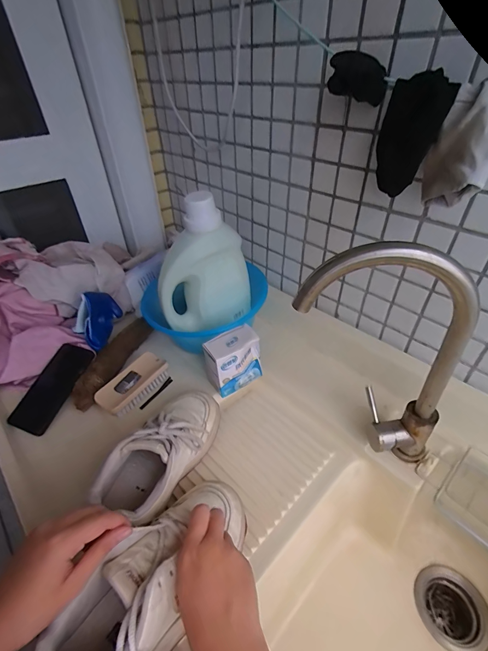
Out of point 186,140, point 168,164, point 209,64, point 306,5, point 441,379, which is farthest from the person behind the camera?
point 168,164

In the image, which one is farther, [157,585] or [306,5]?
[306,5]

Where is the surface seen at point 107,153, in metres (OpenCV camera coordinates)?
(-0.337, -0.423, 0.772)

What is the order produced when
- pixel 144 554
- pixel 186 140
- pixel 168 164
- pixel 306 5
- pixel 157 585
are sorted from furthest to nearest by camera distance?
pixel 168 164 → pixel 186 140 → pixel 306 5 → pixel 144 554 → pixel 157 585

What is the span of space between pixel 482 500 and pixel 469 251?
14.09 inches

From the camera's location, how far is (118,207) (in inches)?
33.57

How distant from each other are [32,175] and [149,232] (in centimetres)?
29.2

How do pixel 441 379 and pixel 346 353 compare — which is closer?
pixel 441 379

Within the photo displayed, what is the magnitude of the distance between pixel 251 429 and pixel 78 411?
0.303 m

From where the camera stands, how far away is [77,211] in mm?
815

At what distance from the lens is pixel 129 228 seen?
0.882m

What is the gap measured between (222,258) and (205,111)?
357 millimetres

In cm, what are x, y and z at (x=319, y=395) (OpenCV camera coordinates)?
(14.7, 13.6, 60.6)

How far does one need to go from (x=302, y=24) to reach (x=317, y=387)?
580 millimetres

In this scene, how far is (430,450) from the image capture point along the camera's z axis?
48.5 cm

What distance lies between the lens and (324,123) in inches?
19.42

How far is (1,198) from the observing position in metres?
0.700

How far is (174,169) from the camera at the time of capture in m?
0.840

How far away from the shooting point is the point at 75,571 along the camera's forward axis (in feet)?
0.895

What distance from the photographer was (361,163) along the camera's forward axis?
1.600 feet

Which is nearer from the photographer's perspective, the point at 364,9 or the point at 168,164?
the point at 364,9

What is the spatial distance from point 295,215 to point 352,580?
651 millimetres

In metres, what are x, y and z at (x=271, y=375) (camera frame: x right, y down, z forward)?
(0.056, 0.103, 0.648)
